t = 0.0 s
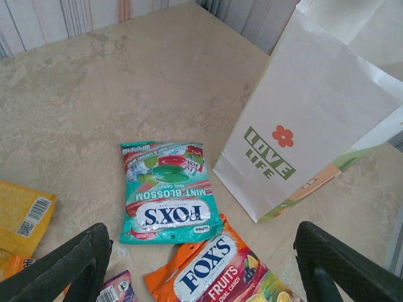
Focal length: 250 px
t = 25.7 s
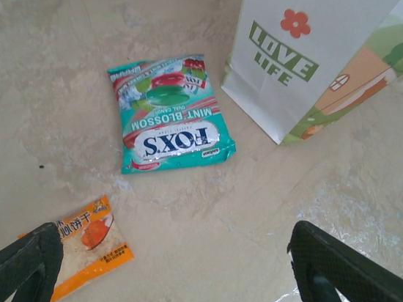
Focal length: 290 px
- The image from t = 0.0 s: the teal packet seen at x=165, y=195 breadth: 4.7 in
